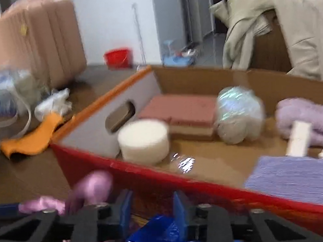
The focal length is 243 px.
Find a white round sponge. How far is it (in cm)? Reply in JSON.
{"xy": [143, 141], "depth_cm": 27.5}
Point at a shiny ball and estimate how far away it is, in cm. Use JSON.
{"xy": [241, 115], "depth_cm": 26.6}
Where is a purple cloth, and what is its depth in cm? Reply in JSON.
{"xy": [321, 180], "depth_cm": 17.0}
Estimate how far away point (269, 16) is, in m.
0.79
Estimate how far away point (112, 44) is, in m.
2.91
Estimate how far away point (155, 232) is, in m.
0.17
